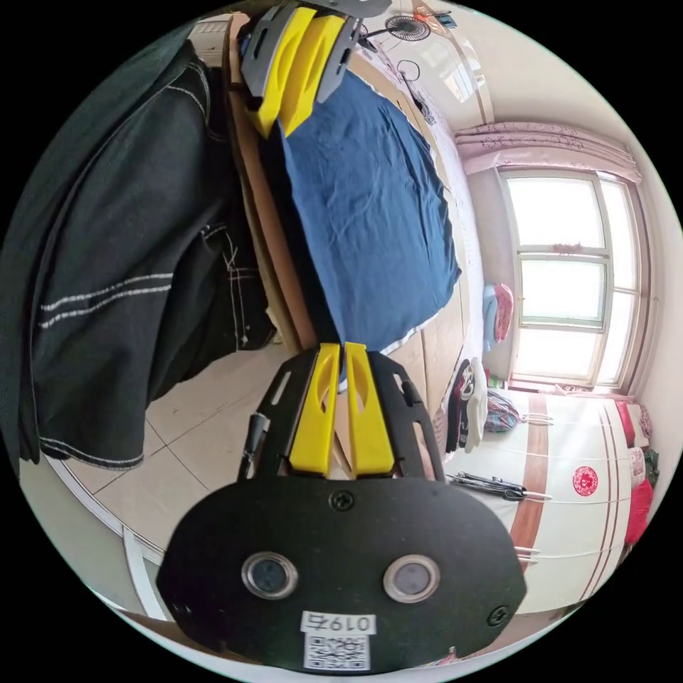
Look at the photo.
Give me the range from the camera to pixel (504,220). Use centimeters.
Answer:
About 151.2 centimeters
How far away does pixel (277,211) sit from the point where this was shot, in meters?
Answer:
About 0.142 meters
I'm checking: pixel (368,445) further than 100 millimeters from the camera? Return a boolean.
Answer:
False
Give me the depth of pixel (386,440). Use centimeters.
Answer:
About 6.6 centimeters
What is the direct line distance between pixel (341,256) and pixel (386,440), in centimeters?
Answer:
About 18.5 centimeters
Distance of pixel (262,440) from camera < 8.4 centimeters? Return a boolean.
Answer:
True
